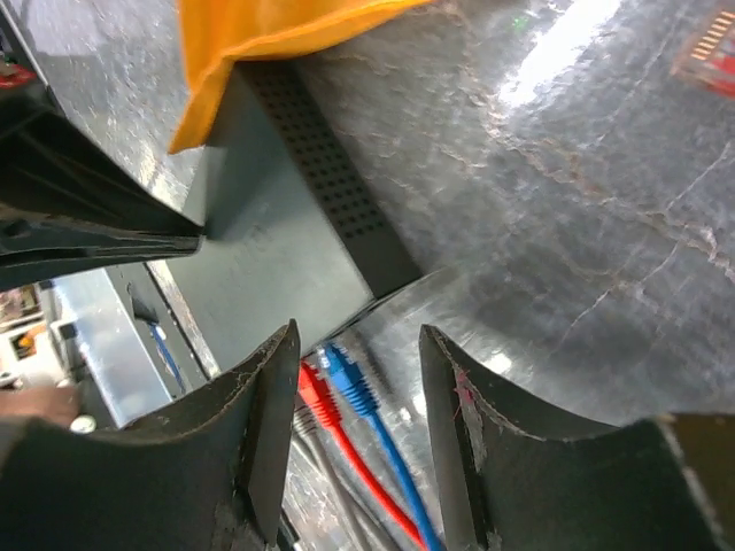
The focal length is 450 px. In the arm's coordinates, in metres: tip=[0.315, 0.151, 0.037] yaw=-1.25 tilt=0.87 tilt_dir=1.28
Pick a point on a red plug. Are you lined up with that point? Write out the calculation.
Red plug: at (315, 390)
Going straight down, the gripper lands at: (414, 309)
Error right in the picture ≈ -0.045 m
Error up in the picture ≈ -0.054 m
Picture right, in the arm's axes = (cos(yaw), sin(yaw)) = (cos(-1.25), sin(-1.25)) = (0.315, -0.949)
Picture up, in the arm's axes = (-sin(yaw), cos(yaw)) = (0.949, 0.315)
Move = error right * picture right + error up * picture up = -0.045 * (0.315, -0.949) + (-0.054) * (0.949, 0.315) = (-0.065, 0.026) m
Target = tip + move = (0.315, 0.151) + (-0.065, 0.026) = (0.250, 0.177) m
Distance to move = sqrt((-0.065)^2 + 0.026^2) = 0.070 m
Lined up (within 0.02 m)? 0.070 >= 0.02, so no
